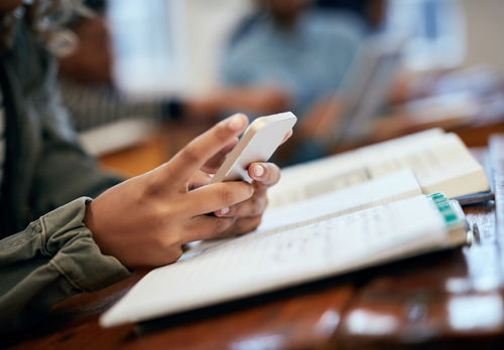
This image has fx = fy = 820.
Prompt: How far off is the open notebook at x=302, y=247 from whoever took this picture, in cm?
Response: That's 61.7 centimeters.

